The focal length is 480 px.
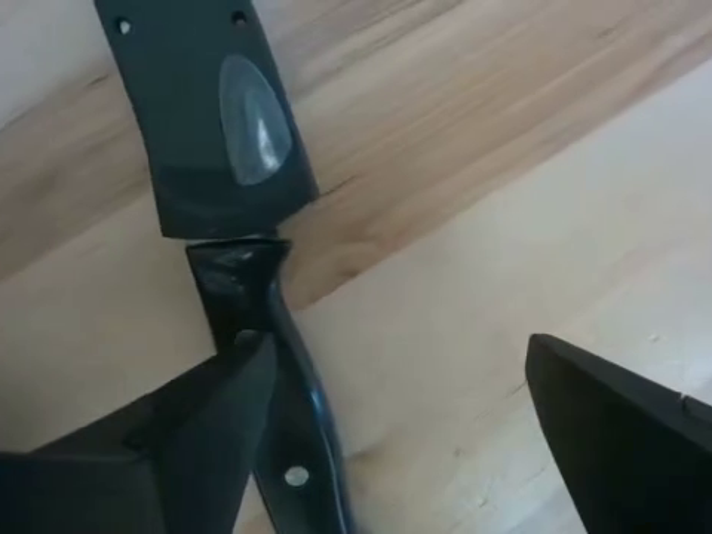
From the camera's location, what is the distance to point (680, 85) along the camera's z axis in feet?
0.385

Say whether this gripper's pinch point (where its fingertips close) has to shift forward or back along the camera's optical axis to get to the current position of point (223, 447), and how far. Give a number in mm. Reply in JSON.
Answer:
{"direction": "back", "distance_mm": 32}

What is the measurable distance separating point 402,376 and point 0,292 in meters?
0.099

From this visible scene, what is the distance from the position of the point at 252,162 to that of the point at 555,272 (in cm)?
8.2

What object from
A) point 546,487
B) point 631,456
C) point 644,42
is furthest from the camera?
point 546,487

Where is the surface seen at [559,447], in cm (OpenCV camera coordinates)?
(3.9, 3.5, 9.1)

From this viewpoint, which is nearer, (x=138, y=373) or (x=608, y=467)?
(x=608, y=467)

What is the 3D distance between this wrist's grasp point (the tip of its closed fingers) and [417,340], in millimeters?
18

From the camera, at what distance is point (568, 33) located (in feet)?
0.365

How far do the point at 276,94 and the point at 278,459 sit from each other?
8.6cm

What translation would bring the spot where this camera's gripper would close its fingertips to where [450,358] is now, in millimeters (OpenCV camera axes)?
(13, 4, 19)

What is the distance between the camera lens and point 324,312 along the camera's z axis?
4.78 inches

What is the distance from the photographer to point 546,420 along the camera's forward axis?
0.315 ft

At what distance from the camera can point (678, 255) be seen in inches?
5.07

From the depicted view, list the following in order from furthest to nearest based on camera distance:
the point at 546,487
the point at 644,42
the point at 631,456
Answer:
the point at 546,487 → the point at 644,42 → the point at 631,456

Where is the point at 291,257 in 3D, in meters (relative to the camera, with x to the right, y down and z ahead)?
(-0.016, -0.002, 0.117)

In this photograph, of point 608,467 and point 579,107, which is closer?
point 608,467

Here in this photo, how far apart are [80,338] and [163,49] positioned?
2.74 inches

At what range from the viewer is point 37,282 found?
11.2 centimetres

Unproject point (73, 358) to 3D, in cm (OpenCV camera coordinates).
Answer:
(-6.9, 2.2, 11.7)

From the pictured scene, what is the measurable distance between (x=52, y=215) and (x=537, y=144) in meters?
0.115

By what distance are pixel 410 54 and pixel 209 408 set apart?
0.086 meters

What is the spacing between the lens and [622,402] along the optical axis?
2.85 inches

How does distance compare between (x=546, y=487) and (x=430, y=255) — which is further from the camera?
(x=546, y=487)

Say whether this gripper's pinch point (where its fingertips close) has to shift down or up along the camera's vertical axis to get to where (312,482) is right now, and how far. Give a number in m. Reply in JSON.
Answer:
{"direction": "down", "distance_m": 0.035}

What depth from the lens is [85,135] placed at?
105 millimetres

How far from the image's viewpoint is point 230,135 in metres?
0.101
